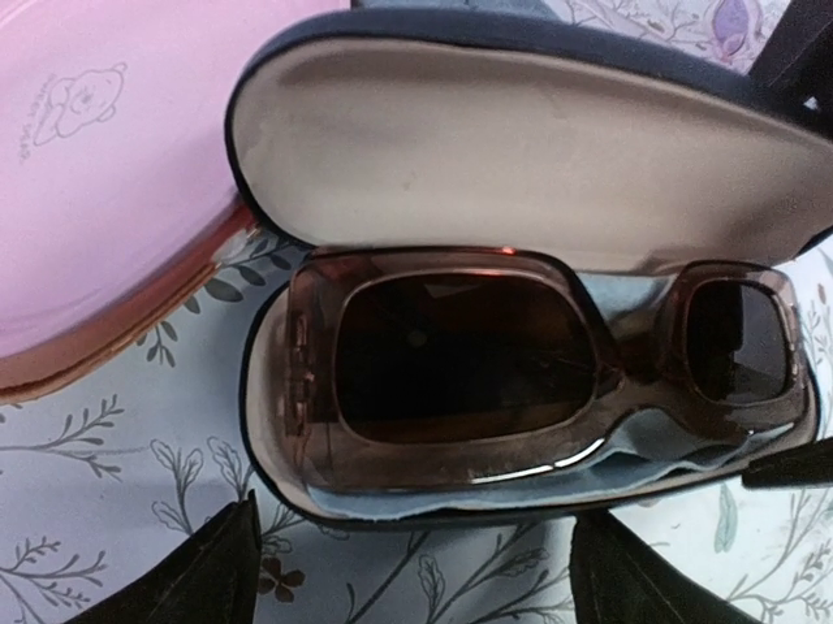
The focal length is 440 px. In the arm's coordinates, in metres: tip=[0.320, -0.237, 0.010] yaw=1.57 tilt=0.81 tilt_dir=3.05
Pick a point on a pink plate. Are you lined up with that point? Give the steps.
Pink plate: at (117, 85)
Going straight down, the gripper lands at: (411, 526)
Gap right in the picture ≈ -0.106 m
Gap up in the picture ≈ 0.130 m
Picture right, in the arm's axes = (cos(yaw), sin(yaw)) = (cos(1.57), sin(1.57)) = (0.001, 1.000)
Picture up, in the arm's axes = (-sin(yaw), cos(yaw)) = (-1.000, 0.001)
Move = gap right * picture right + gap up * picture up = -0.106 * (0.001, 1.000) + 0.130 * (-1.000, 0.001) = (-0.130, -0.106) m
Target = tip + move = (0.320, -0.237) + (-0.130, -0.106) = (0.190, -0.343) m
Distance to move = sqrt((-0.130)^2 + (-0.106)^2) = 0.168 m
Lined up (within 0.02 m)? 0.168 >= 0.02, so no
